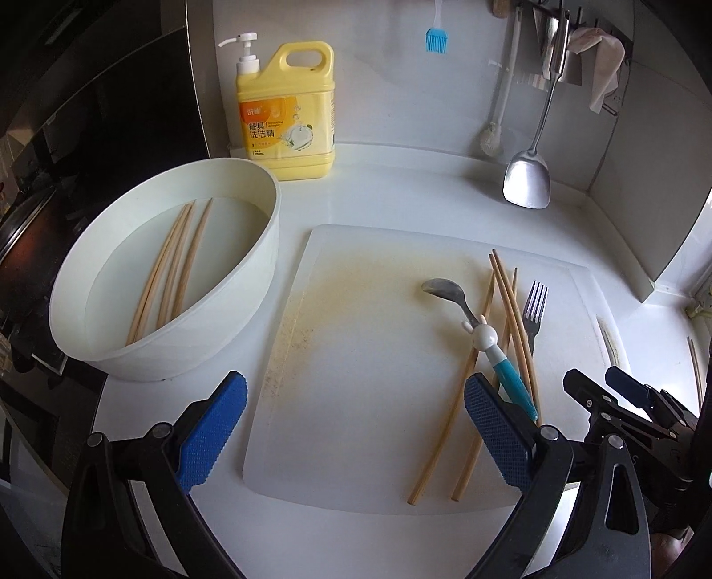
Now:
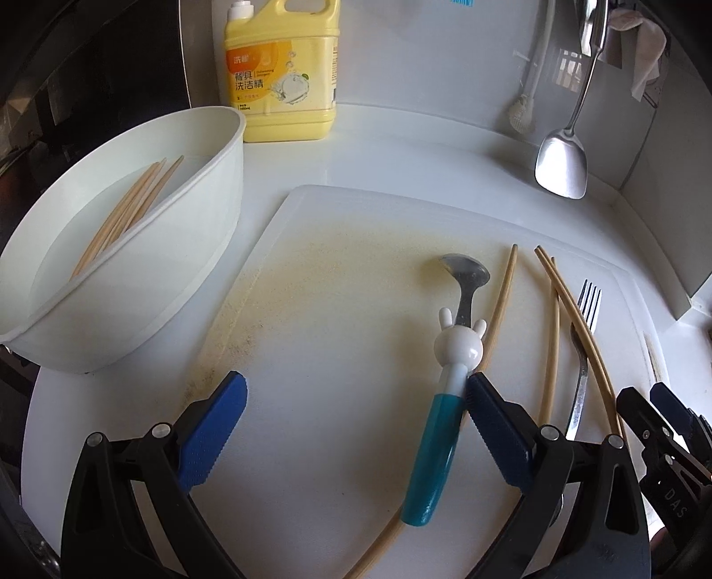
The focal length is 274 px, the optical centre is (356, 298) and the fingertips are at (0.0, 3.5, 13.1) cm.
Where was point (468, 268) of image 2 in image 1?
[451, 288]
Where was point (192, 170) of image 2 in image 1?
[225, 212]
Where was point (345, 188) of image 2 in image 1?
[352, 224]
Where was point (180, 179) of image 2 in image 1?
[217, 220]
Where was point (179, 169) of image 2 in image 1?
[213, 210]
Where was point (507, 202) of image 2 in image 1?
[479, 221]
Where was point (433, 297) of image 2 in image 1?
[431, 310]
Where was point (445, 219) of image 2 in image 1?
[430, 245]
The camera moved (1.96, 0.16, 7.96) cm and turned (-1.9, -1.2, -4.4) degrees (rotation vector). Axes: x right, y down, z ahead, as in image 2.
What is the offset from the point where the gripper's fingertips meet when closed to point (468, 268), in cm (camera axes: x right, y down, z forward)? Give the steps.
Same point in image 1: (451, 288)
Lens distortion: too large to triangulate
Depth: about 16.5 cm
Right of the camera: about 7.3 cm
Down from the camera: about -1.9 cm
Offset = (right, down, depth) - fingertips = (7.3, -1.9, 16.5) - (0.0, 3.5, 13.1) = (7.3, -5.4, 3.4) cm
Would closing now pinch that exact spot? no
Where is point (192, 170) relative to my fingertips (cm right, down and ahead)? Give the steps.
Same point in image 1: (225, 212)
Lens distortion: too large to triangulate
Depth: about 21.5 cm
Right of the camera: about -16.3 cm
Down from the camera: about -12.7 cm
Offset = (right, down, depth) - fingertips = (-16.3, -12.7, 21.5) - (0.0, 3.5, 13.1) = (-16.3, -16.2, 8.4) cm
Would closing now pinch that exact spot? no
